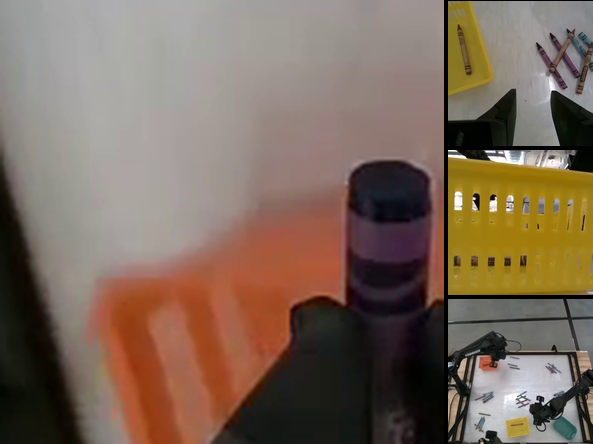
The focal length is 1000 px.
What's the 3D distance the point at (x=189, y=189) to the point at (x=122, y=4)?
Around 1.9 inches.

What's the 3D distance the point at (x=10, y=66) to the point at (x=29, y=245)?
Around 1.9 inches.

What's the 3D distance the point at (x=38, y=266) to the point at (x=155, y=174)?
Around 1.8 inches.

How far away from the viewer does the point at (x=155, y=174) sit?
Around 9.9 inches.

